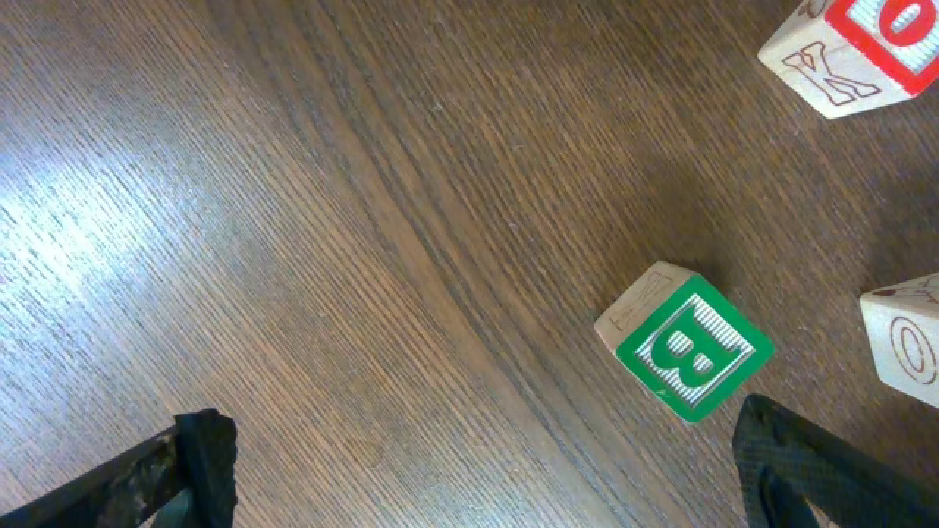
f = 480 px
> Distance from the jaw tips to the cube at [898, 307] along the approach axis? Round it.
8 cm
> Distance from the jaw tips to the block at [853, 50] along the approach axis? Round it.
9 cm
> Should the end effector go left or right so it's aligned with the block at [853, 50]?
right
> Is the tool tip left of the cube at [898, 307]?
yes
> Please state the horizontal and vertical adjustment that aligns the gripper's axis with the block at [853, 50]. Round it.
12 cm right / 7 cm up
